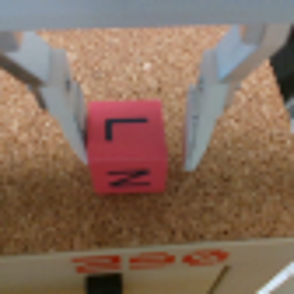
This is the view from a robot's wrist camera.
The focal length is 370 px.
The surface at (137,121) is 23 millimeters above the table.
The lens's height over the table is 170 millimeters.
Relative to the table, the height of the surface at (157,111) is 23 millimeters.
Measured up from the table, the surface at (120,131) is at 23 millimeters.
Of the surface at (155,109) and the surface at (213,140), the surface at (213,140) is lower.
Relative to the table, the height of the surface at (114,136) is 22 millimeters.
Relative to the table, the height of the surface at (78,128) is 29 millimeters.
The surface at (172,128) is 0 millimeters above the table.
